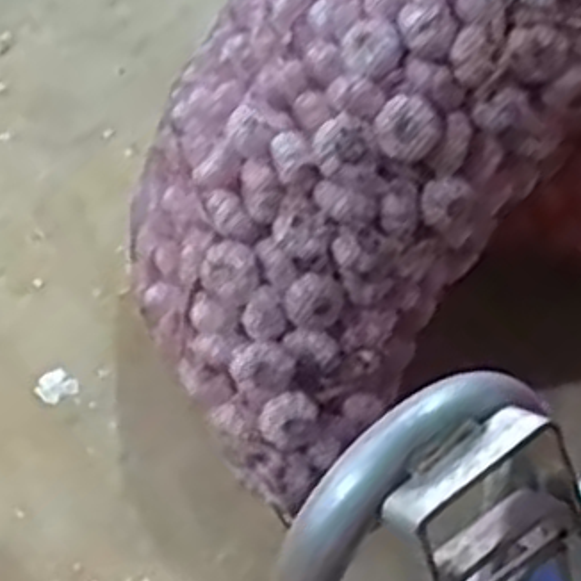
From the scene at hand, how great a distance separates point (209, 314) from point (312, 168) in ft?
0.587

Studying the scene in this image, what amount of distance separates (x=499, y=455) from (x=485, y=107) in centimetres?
69.3

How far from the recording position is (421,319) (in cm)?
125.1

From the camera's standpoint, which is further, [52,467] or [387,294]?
[52,467]

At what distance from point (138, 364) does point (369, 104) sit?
435mm

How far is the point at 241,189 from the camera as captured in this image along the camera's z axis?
1.107m

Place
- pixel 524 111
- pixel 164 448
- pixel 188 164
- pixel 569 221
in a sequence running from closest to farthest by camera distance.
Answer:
pixel 524 111 < pixel 188 164 < pixel 164 448 < pixel 569 221

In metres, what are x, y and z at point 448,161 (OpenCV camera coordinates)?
(0.139, -0.114, 1.070)

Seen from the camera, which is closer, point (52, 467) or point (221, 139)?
point (221, 139)

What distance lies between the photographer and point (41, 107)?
1799 millimetres

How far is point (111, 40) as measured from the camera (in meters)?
1.922

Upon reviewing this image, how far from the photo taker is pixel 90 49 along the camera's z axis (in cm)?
191.0

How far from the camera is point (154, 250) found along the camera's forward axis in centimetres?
122.8

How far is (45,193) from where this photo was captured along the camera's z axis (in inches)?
63.27

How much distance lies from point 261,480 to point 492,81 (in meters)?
0.418

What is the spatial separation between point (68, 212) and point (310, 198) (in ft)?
1.935

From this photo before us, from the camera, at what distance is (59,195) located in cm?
160.5

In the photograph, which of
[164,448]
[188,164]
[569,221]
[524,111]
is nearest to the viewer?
[524,111]

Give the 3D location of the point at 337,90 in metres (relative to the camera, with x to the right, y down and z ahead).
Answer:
(0.042, -0.177, 1.074)

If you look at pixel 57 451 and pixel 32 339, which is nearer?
pixel 57 451

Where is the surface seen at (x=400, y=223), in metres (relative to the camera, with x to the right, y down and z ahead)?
(0.098, -0.060, 1.080)

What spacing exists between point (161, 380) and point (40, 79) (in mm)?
725

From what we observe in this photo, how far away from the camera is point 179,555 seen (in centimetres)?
120.6
